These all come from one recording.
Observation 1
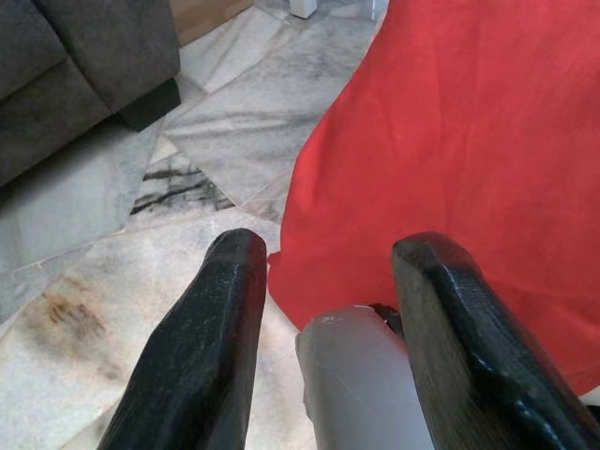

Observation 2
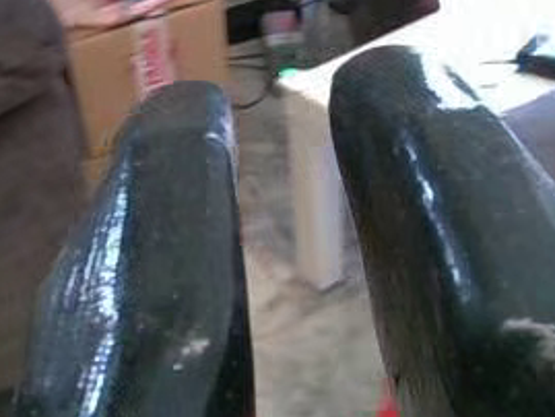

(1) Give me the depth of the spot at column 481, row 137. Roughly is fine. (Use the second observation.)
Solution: 7 cm
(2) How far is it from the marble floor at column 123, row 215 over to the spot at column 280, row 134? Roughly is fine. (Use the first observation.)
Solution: 35 cm
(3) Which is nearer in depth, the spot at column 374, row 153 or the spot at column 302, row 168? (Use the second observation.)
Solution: the spot at column 374, row 153
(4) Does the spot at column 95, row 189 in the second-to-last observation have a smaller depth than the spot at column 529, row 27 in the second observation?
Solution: yes
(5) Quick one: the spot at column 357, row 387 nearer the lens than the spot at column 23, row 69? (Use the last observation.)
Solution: no
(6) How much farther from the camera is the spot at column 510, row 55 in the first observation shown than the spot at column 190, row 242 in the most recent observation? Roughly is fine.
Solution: 20 cm
